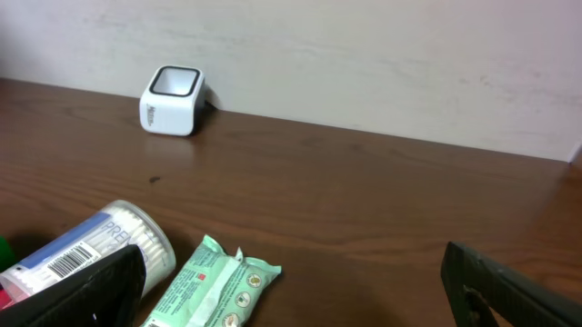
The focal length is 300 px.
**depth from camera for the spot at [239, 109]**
622 millimetres

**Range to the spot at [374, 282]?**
294 millimetres

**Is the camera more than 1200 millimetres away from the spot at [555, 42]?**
no

